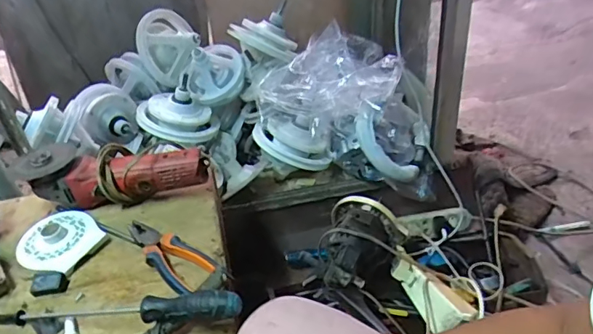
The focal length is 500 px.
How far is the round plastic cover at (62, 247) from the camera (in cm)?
70.1
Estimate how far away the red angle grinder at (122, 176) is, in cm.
76.8
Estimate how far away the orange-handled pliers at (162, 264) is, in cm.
66.6
